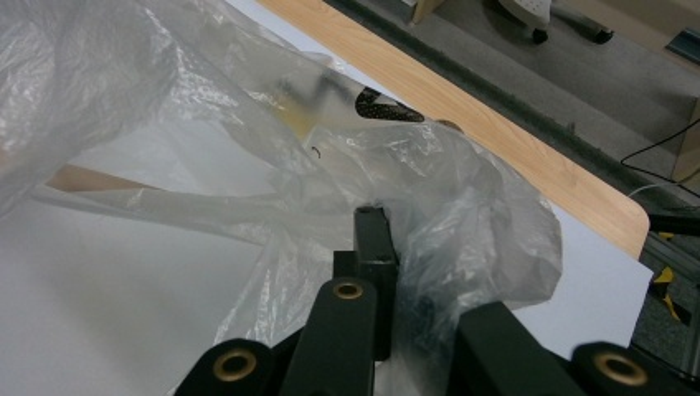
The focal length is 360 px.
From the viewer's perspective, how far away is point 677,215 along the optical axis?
1.189 meters

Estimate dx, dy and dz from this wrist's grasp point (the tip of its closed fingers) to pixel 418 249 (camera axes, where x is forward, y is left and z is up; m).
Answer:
(-0.035, -0.006, -0.005)

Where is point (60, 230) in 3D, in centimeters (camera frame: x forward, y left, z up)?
(29.7, 24.1, -2.7)

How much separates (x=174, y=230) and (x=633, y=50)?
209.9 centimetres

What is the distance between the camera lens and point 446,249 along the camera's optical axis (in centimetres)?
7.3

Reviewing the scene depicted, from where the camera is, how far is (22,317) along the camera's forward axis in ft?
0.863

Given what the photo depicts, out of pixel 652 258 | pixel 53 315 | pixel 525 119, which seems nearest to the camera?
pixel 53 315

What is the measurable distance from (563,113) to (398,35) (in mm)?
714

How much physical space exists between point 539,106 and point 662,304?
761 mm

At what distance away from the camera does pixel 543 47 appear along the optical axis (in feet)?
5.118

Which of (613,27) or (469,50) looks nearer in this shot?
(613,27)

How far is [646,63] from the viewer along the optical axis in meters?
1.607

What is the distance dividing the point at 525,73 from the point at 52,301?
1.621 metres

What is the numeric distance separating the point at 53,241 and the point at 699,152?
1.735 m

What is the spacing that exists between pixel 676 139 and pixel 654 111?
143 millimetres

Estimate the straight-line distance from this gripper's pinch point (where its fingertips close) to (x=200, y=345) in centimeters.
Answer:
22.5

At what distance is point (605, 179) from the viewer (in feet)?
4.032

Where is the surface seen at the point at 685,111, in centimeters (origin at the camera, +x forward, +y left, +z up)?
(147.5, -139.1, 35.8)

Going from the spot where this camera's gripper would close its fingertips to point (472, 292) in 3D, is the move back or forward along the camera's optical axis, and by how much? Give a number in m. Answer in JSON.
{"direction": "back", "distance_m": 0.047}

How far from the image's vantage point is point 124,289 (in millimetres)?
282

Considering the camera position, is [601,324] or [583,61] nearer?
[601,324]

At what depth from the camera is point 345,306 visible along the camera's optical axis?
2.50 inches

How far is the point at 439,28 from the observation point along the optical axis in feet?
5.006

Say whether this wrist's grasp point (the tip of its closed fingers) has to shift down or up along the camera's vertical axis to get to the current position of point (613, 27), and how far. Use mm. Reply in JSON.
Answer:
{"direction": "up", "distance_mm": 539}

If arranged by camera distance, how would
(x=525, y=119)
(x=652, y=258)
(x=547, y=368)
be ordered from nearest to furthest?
(x=547, y=368)
(x=652, y=258)
(x=525, y=119)

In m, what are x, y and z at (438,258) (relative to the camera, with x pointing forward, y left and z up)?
(0.073, -0.018, -0.012)

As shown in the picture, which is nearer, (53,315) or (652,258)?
(53,315)
